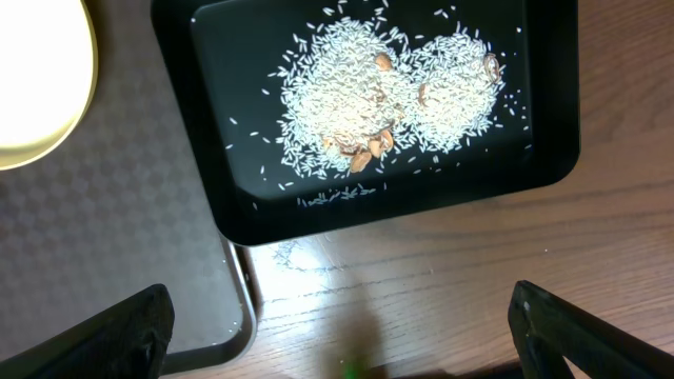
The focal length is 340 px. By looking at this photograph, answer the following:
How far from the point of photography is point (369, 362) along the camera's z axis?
33.6 centimetres

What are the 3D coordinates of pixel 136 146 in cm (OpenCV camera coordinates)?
(-15.8, -3.3, 27.2)

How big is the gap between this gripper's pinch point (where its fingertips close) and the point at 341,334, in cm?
25.5

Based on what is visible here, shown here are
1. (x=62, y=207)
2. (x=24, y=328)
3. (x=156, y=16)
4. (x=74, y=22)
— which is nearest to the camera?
(x=156, y=16)

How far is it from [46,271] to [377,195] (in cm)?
29.6

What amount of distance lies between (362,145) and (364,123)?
0.018 meters

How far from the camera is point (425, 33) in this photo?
0.845 feet

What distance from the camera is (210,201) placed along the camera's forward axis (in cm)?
25.3

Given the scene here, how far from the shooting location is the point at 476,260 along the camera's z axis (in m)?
0.312

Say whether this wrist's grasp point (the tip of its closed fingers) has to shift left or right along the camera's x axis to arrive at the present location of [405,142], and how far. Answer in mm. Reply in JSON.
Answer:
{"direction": "right", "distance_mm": 59}

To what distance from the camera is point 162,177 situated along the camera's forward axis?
0.279 m

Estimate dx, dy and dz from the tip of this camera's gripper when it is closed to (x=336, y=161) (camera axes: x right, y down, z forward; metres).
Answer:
(0.002, -0.056, 0.185)

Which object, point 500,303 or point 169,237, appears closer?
point 169,237

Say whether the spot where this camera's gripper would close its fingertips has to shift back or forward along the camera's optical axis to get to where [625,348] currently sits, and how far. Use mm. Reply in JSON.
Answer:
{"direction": "back", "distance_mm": 36}

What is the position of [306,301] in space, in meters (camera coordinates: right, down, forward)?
(-0.025, 0.106, 0.317)

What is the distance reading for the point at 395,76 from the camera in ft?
0.866

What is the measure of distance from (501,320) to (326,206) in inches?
8.18

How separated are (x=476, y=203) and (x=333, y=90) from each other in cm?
15.7

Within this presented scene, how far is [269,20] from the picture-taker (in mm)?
252

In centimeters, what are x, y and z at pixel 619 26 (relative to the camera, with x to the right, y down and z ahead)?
(22.3, -12.5, 26.4)

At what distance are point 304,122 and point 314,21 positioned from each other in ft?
0.245

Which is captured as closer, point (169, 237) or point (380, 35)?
point (380, 35)

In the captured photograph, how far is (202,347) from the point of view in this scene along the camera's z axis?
1.058 ft

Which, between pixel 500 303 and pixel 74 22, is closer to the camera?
pixel 74 22

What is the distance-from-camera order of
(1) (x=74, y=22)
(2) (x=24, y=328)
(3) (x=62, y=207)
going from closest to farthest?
(1) (x=74, y=22) → (3) (x=62, y=207) → (2) (x=24, y=328)

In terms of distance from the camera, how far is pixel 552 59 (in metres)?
0.250

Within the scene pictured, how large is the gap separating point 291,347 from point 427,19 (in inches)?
12.25
